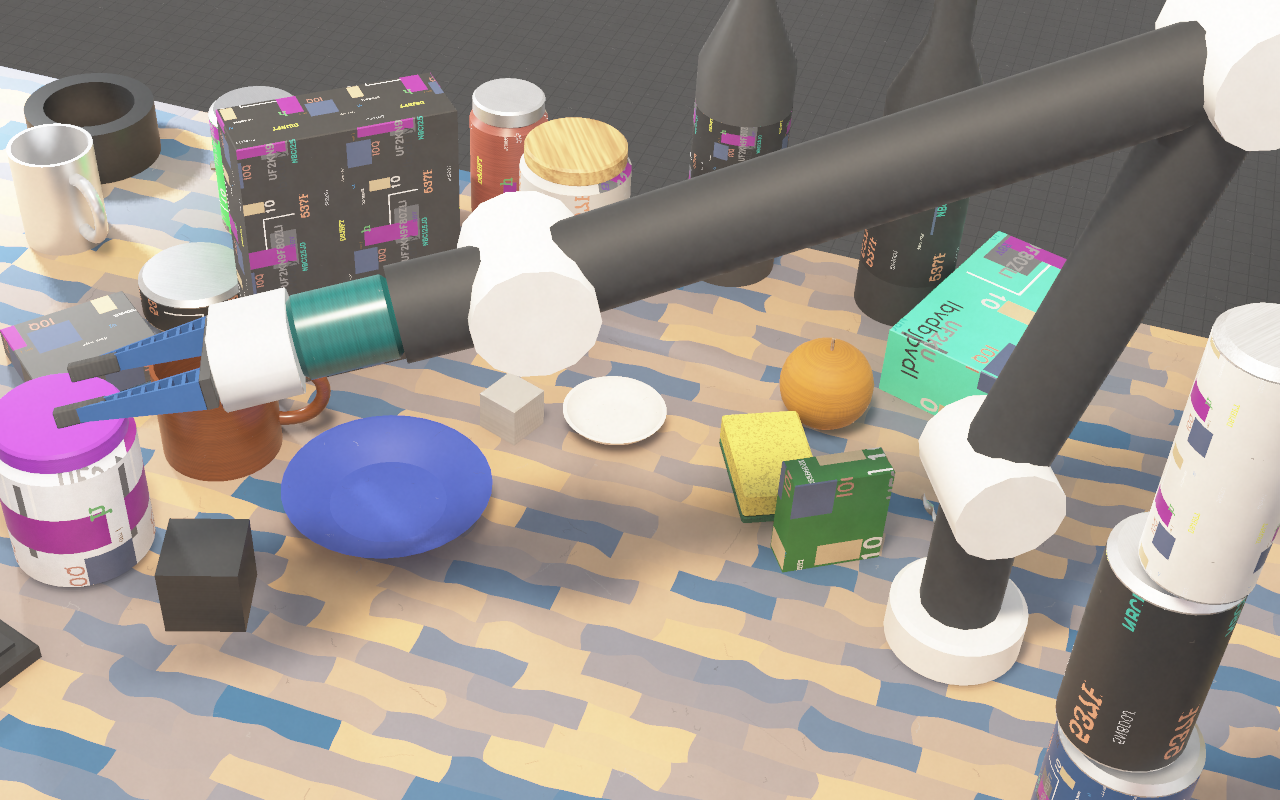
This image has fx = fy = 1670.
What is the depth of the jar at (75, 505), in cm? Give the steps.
Real span ≈ 13.6 cm
Opposite edges: (51, 375), (91, 584)
Span in pixels = sqrt((91 - 51)^2 + (584 - 375)^2) = 213 px
Depth = focal length * real span / span in pixels = 1670 * 13.6 / 213 = 106.6 cm
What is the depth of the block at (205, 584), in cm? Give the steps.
Real span ≈ 7.0 cm
Opposite edges: (205, 519), (205, 631)
Span in pixels = 631 - 519 = 112 px
Depth = focal length * real span / span in pixels = 1670 * 7.0 / 112 = 104.4 cm
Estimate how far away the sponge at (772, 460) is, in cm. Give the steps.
Real span ≈ 6.2 cm
Opposite edges: (728, 473), (810, 450)
Span in pixels = sqrt((810 - 728)^2 + (473 - 450)^2) = 85 px
Depth = focal length * real span / span in pixels = 1670 * 6.2 / 85 = 121.8 cm
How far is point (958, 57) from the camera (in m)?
1.202
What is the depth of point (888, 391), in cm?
126.8
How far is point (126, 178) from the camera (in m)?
1.443
